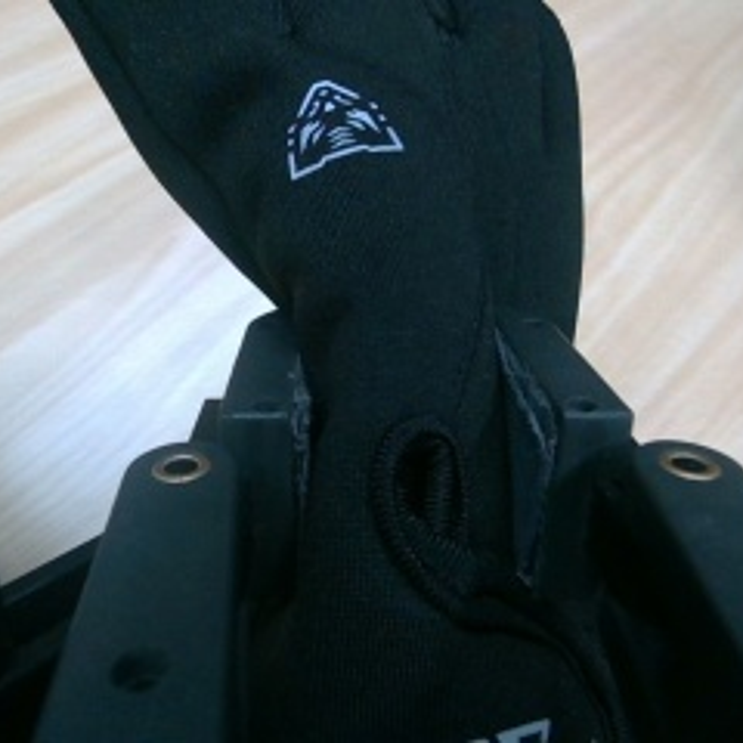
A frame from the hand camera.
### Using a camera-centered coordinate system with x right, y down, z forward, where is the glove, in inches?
(0.4, -0.8, 3.7)

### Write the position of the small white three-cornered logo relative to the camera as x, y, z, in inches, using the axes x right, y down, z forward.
(0.0, -1.4, 3.9)

